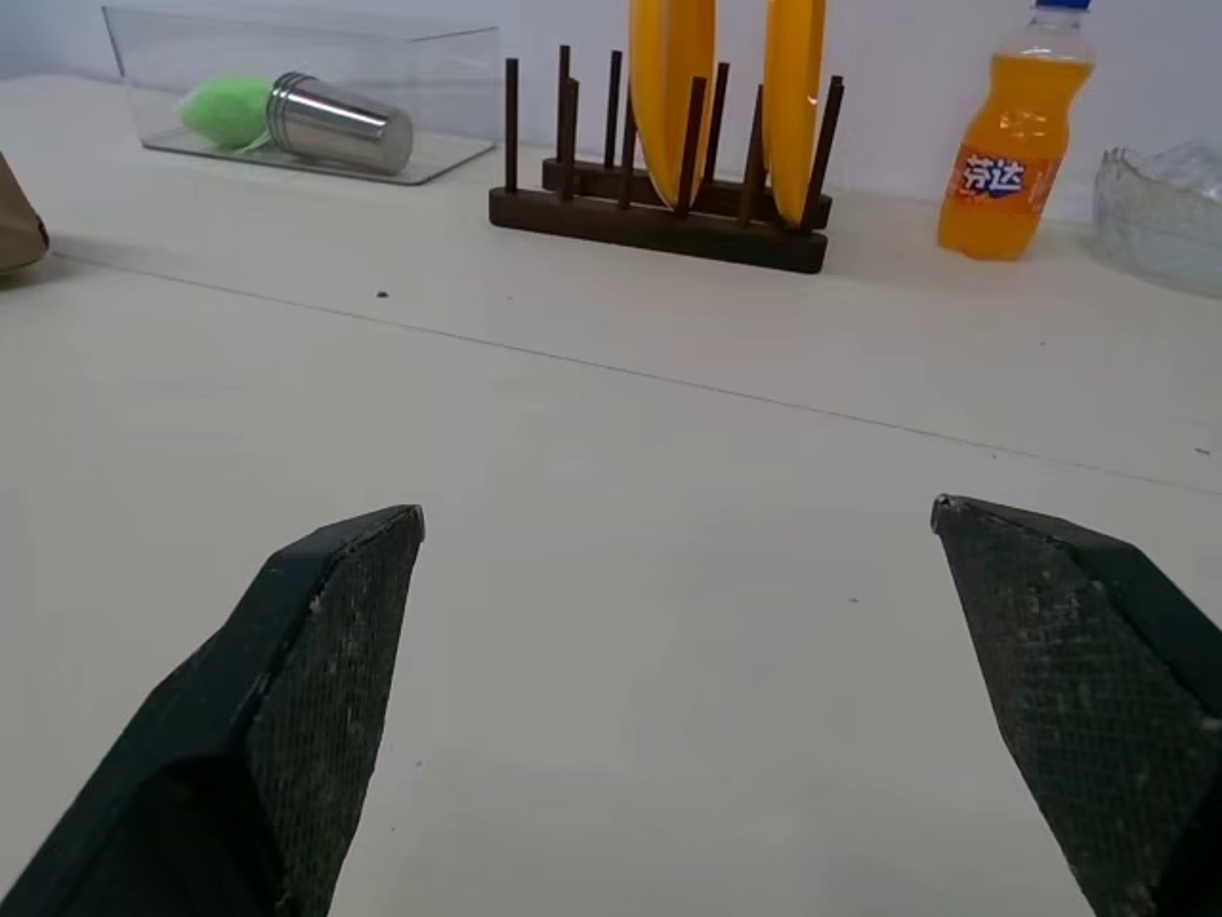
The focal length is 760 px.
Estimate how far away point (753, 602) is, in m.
0.204
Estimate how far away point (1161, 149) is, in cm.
53.8
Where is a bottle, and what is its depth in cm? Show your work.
Pixel: (1016, 142)
Edges: (980, 111), (1068, 142)
Apparent span = sqrt((1068 - 980)^2 + (142 - 111)^2) = 93 px
Actual span ≈ 5.4 cm
Depth = focal length * actual span / apparent span = 760 * 5.4 / 93 = 44.1 cm
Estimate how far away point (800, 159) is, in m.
0.394
